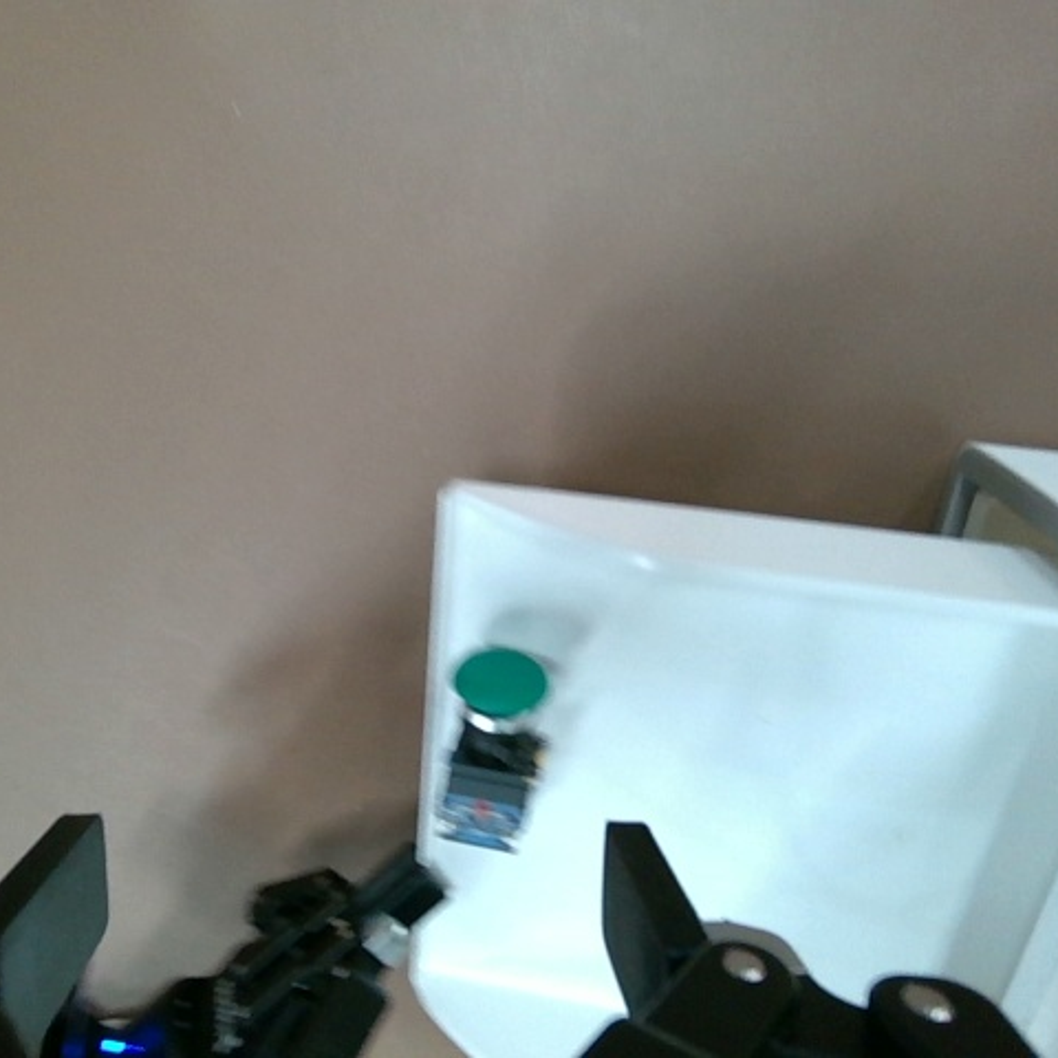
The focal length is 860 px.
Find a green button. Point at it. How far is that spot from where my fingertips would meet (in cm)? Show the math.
Where the fingertips would meet: pixel (361, 843), depth ≈ 16.4 cm
Green button: pixel (503, 684), depth ≈ 32.7 cm
Forward = object depth − fingertip depth = 32.7 − 16.4 = 16.3 cm
Right of the fingertips ≈ 4.4 cm
Down from the fingertips ≈ -0.2 cm
Total distance = √(forward² + right² + down²) = √(16.3² + 4.4² + (-0.2)²) = 16.9 cm
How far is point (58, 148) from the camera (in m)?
0.38
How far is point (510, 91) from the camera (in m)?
0.34
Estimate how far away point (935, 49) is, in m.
0.30
